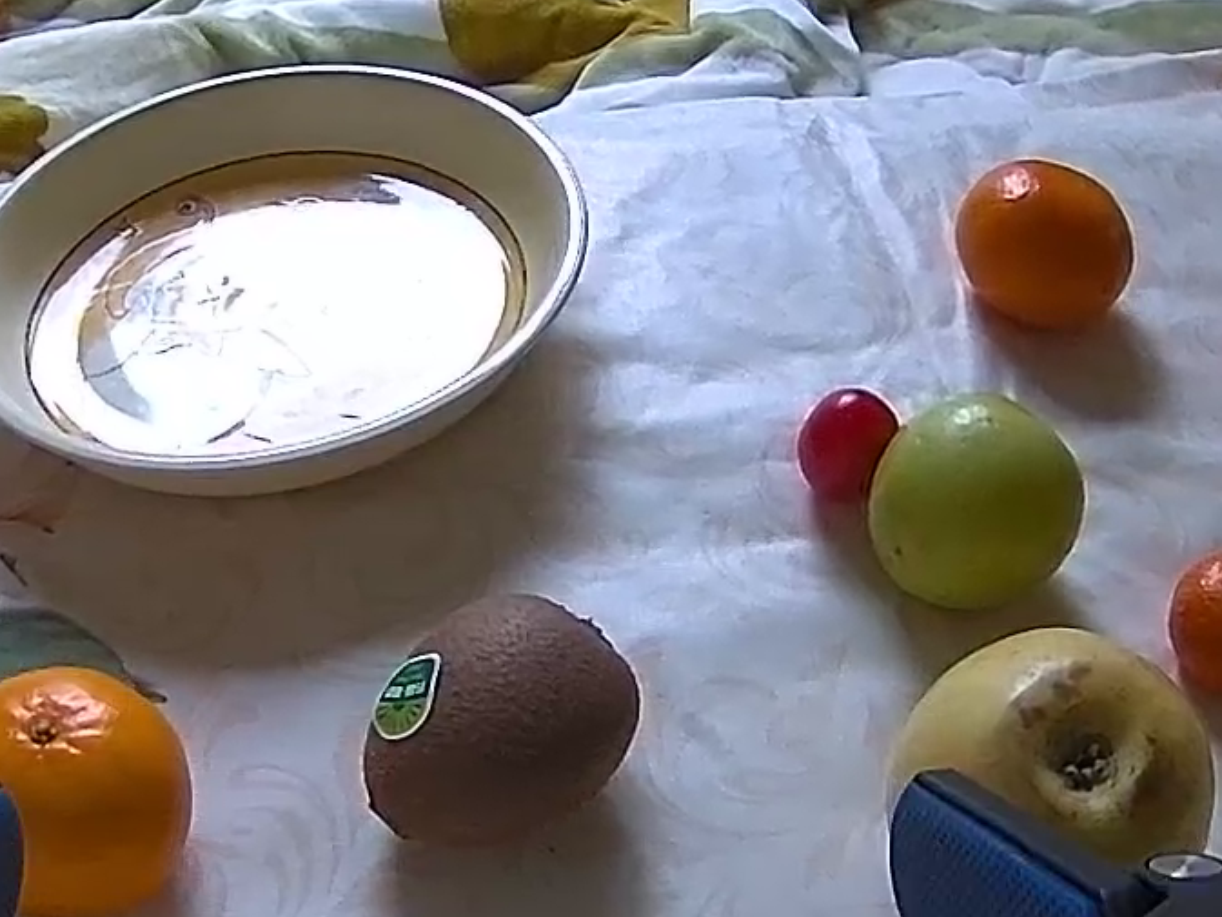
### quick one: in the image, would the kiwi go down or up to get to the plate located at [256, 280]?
up

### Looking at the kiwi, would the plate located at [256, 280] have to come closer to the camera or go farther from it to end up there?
closer

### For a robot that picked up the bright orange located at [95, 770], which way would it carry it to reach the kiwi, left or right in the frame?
right

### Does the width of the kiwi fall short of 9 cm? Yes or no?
yes

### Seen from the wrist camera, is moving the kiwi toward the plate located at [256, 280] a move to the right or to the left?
left

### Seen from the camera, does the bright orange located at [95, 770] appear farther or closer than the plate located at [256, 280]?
closer

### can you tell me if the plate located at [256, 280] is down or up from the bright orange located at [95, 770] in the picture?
up

